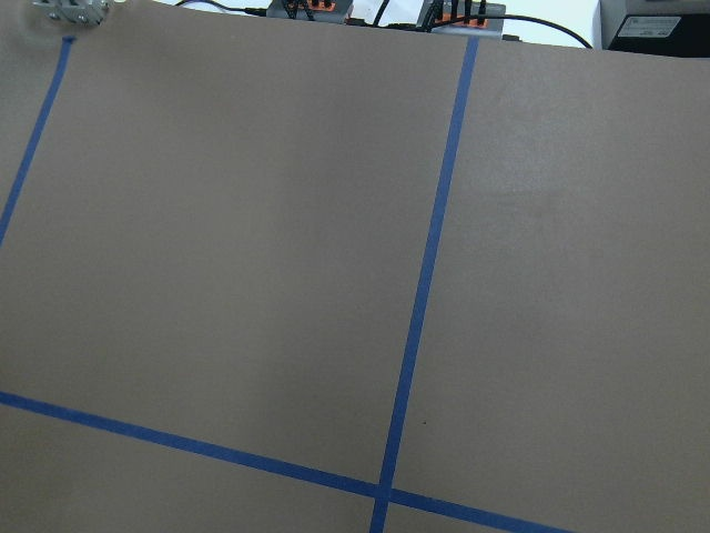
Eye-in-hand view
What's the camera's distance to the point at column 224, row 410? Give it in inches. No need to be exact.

Roughly 16 inches.

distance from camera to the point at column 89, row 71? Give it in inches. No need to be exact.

Roughly 20 inches.

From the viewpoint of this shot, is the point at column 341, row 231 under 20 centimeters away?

No.

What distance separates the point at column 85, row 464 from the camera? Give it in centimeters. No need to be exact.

Roughly 42 centimeters.

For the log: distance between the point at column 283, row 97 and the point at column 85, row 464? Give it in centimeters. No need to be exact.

Roughly 36 centimeters.

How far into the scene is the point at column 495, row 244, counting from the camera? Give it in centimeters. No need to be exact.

Roughly 42 centimeters.

